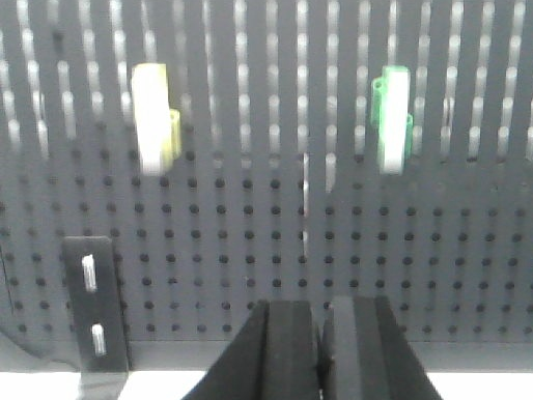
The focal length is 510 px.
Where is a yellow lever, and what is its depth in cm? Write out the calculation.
Position in the image: (152, 123)
Endpoints: (153, 63), (160, 175)
Size in the image = sqrt((160 - 153)^2 + (175 - 63)^2) = 112 px
Actual size: about 6.3 cm
Distance = focal length * actual size / size in the image = 510 * 6.3 / 112 = 28.7 cm
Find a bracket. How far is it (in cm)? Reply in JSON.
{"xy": [94, 308], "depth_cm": 31.8}
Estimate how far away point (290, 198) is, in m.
0.300
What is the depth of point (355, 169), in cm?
29.4
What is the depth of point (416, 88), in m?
0.281
